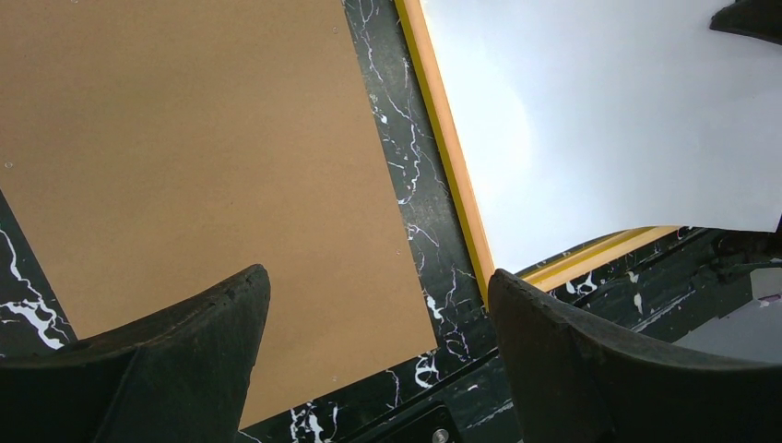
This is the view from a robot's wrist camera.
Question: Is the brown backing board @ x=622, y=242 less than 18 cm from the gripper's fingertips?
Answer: no

